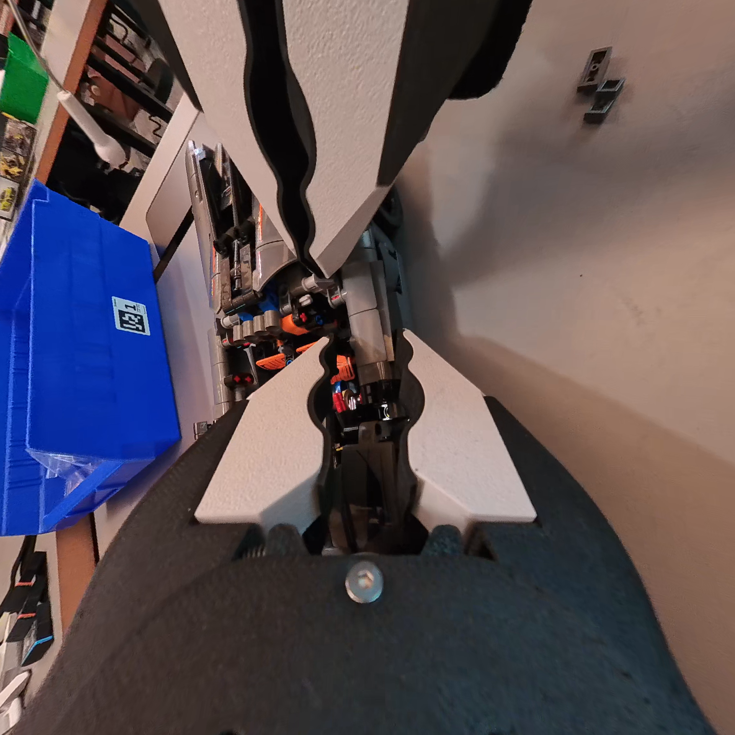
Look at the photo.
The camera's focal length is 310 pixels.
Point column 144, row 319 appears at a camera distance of 32.2 centimetres.
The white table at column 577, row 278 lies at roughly 13.5 centimetres from the camera.
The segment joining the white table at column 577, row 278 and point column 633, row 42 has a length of 10.4 centimetres.
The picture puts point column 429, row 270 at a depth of 17.3 centimetres.
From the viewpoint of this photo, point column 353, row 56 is 6.1 centimetres away.
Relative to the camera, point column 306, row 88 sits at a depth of 6.9 centimetres.
